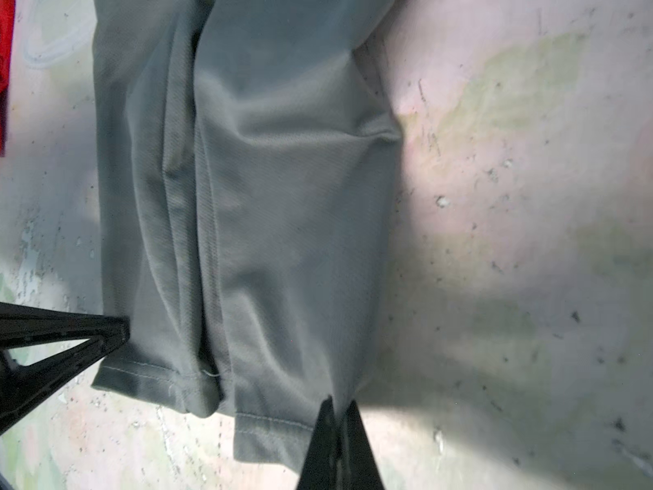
> Along the viewing direction, how far away is pixel x=420, y=173? Report lengths in cm. No need to be exact.
Somewhere near 11 centimetres.
> Guess how far pixel x=328, y=190 is from the lens. Report lengths in cm. No need to be exact.
I'd estimate 12 centimetres.
> Estimate the distance from the camera to pixel x=258, y=224. Report lengths in cm. No need to be exact.
The depth is 13 centimetres.
> Does pixel x=250, y=168 appear deeper in the image than pixel x=549, y=384?
Yes
> distance pixel x=549, y=384 and pixel x=258, y=224
Report lengths in cm. No need to be exact.
roughly 13 centimetres
